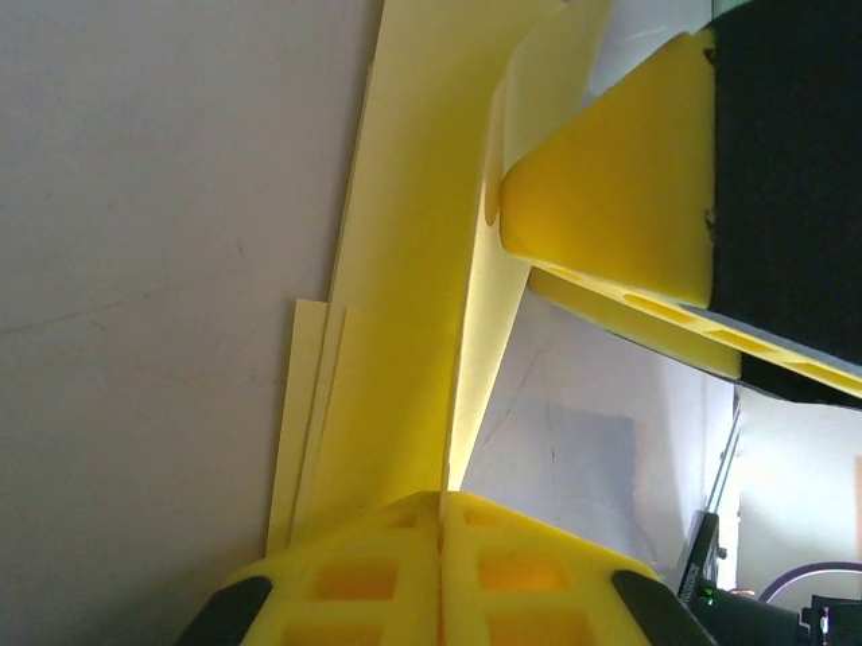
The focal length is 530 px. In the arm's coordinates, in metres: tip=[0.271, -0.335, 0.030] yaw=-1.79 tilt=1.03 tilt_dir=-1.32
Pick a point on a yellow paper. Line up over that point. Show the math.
Yellow paper: at (310, 315)
Where the gripper would land: (385, 504)
Gap right in the picture ≈ -0.018 m
Gap up in the picture ≈ 0.036 m
Picture right, in the arm's axes = (cos(yaw), sin(yaw)) = (cos(-1.79), sin(-1.79)) = (-0.217, -0.976)
Picture up, in the arm's axes = (-sin(yaw), cos(yaw)) = (0.976, -0.217)
Move = gap right × picture right + gap up × picture up = -0.018 × (-0.217, -0.976) + 0.036 × (0.976, -0.217) = (0.039, 0.010) m
Goal = tip + move = (0.271, -0.335) + (0.039, 0.010) = (0.310, -0.325) m
Distance to move = √(0.039² + 0.010²) = 0.040 m
Lined up before moving (within 0.02 m)? 0.040 ≥ 0.02, so no
